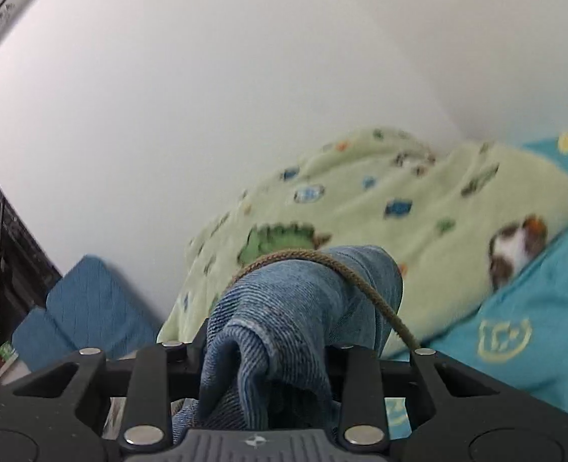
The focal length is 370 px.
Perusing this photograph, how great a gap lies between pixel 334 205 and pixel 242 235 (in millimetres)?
214

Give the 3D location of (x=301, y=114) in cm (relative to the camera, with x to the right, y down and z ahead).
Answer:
(5.8, -36.4, 114.5)

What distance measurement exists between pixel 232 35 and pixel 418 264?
96.1cm

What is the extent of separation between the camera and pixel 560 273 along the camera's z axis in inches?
13.71

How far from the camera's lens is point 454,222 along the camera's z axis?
53.0 centimetres

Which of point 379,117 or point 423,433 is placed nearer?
point 423,433

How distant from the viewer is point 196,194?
1210 millimetres

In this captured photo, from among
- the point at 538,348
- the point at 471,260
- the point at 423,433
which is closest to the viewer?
the point at 423,433

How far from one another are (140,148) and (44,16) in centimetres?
73.4

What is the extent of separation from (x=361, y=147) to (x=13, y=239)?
151.2cm

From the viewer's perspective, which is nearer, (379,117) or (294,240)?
(294,240)

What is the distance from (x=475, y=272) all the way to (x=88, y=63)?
4.389ft

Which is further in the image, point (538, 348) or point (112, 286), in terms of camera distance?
point (112, 286)

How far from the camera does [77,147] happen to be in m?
1.194

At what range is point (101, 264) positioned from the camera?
1.228 metres

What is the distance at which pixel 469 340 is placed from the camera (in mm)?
418

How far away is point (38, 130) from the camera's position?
1183 millimetres

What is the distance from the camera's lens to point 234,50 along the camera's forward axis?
111.2 centimetres

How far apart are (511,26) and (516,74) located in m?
0.129

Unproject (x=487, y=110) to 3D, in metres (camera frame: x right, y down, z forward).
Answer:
(0.543, -0.319, 0.861)

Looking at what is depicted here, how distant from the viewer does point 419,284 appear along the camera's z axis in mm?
507

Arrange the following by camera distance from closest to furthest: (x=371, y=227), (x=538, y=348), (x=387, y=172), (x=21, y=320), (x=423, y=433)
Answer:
(x=423, y=433), (x=538, y=348), (x=371, y=227), (x=387, y=172), (x=21, y=320)

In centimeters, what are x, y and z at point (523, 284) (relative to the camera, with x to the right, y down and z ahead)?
(29.5, 6.3, 39.1)
